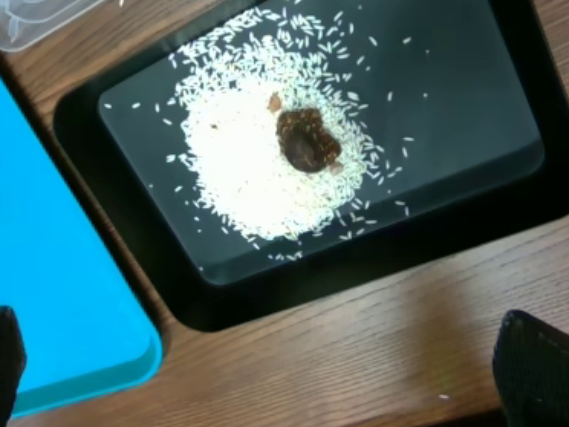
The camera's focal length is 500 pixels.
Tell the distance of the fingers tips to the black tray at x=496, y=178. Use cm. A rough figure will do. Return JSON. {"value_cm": 26}
